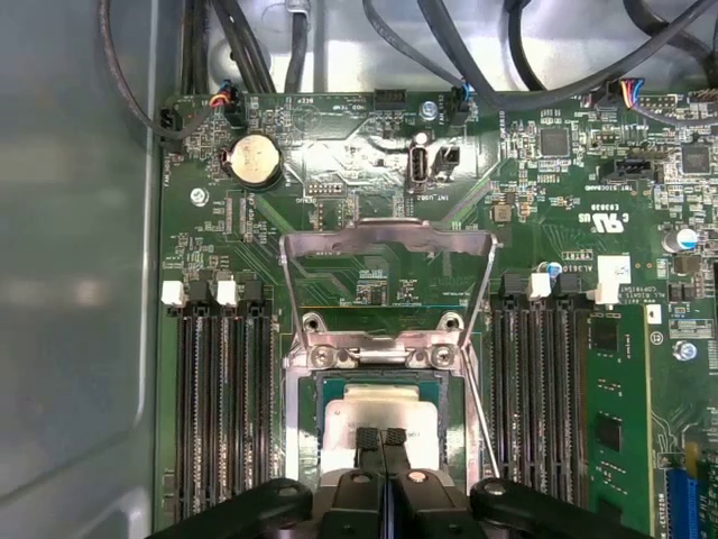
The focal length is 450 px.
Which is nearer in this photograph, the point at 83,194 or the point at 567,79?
the point at 83,194

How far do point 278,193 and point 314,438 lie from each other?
0.322 ft

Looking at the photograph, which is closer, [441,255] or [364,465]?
[364,465]

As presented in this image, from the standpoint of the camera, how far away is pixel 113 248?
153 millimetres

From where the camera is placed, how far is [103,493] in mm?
147

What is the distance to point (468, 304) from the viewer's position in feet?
0.582

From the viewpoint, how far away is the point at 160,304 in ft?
0.585

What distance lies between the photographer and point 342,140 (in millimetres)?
184

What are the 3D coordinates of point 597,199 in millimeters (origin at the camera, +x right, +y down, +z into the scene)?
(98, -31, 180)

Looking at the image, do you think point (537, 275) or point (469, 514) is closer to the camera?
point (469, 514)

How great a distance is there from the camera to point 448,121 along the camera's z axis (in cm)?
18.4

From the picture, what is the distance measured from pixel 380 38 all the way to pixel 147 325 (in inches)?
6.28

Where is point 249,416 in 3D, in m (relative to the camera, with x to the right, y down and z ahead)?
(-0.042, 0.056, 0.175)

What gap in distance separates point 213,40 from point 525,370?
198 millimetres

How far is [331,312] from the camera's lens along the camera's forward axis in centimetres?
17.8

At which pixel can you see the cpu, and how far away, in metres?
(366, 405), 0.165 metres

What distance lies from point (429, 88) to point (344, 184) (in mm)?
61

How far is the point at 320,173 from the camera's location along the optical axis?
18.3 cm
